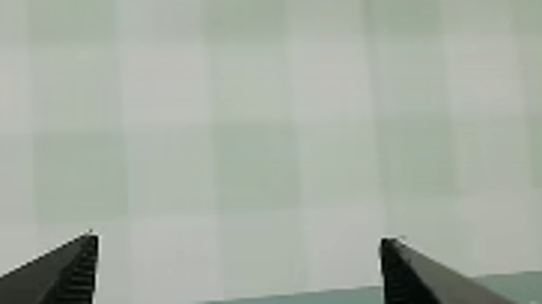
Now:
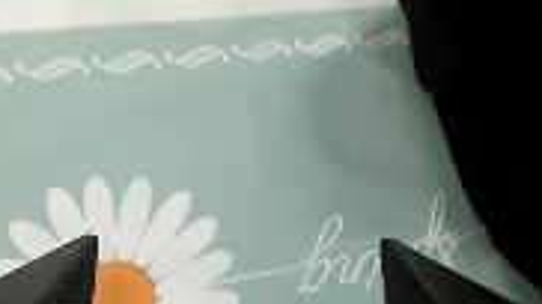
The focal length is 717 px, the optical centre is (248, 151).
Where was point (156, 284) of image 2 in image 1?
out of view
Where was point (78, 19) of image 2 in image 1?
[233, 294]
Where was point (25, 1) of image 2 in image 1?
[179, 276]
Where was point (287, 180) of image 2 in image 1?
out of view
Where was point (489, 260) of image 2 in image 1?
out of view
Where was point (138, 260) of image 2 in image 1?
out of view
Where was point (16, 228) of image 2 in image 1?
out of view
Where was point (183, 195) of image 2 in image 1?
out of view
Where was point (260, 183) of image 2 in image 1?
out of view
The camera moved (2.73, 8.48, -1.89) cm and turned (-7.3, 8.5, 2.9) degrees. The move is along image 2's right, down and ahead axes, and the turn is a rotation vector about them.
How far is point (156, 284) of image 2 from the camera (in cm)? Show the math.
Same point in image 1: out of view, so can't triangulate
Estimated depth ≈ 33.6 cm
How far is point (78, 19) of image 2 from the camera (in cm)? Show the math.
Same point in image 1: (233, 294)
Lens distortion: small
Corrected for the turn = (233, 294) rotated by (7.3, -8.5, -2.9) degrees = (132, 205)
Shift in y = 205 - 19 = 186 px
Pixels from centre = 205 - 151 = 54 px
Depth = (focal length · move down - pixels from centre · move ahead) / shift = (717 · 8.48 - 54 · (-1.89)) / 186 = (6080.16 - (-102.06)) / 186 = 6182.22 / 186 = 33.2 cm
